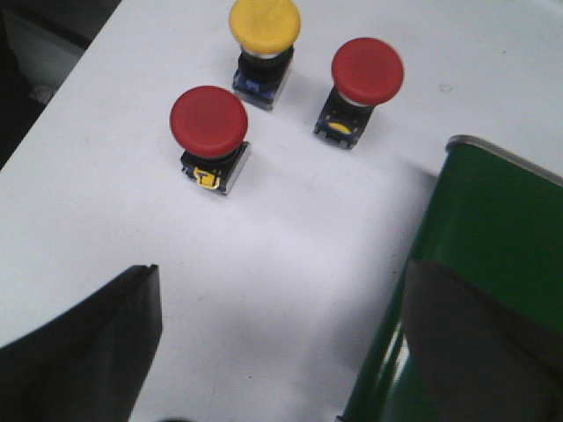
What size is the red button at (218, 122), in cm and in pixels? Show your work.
Actual size ~ 3.7 cm
Endpoints: (171, 122), (247, 122)
Size in the image = 247 - 171 = 76 px
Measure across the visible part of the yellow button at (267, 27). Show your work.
Actual size ~ 3.6 cm
Endpoints: (230, 27), (299, 27)
Size in the image = 299 - 230 = 69 px
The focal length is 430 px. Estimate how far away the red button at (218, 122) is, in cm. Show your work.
Depth = focal length * actual size / size in the image = 430 * 3.7 / 76 = 20.9 cm
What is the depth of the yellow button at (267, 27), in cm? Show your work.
Depth = focal length * actual size / size in the image = 430 * 3.6 / 69 = 22.4 cm
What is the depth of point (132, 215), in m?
0.273
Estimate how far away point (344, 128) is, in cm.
25.8
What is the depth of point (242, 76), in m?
0.272
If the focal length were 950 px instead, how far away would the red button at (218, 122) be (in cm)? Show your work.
Depth = focal length * actual size / size in the image = 950 * 3.7 / 76 = 46.2 cm
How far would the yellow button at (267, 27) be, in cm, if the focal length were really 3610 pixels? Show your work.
Depth = focal length * actual size / size in the image = 3610 * 3.6 / 69 = 188.3 cm
